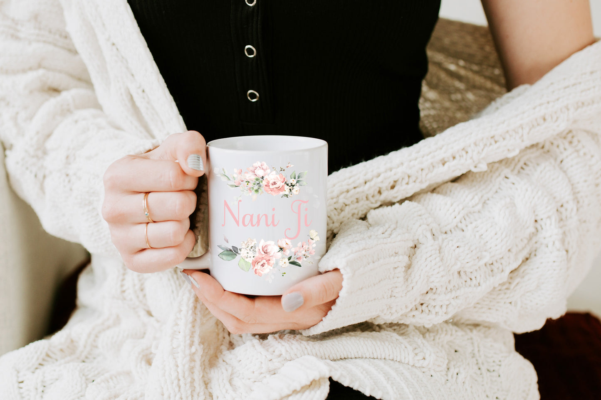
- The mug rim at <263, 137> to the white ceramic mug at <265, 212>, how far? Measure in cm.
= 7.2
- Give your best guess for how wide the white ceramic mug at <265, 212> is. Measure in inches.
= 3.0
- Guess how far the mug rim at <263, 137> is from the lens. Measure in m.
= 0.392
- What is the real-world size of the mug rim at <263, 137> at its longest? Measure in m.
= 0.084
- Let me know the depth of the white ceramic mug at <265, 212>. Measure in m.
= 0.345
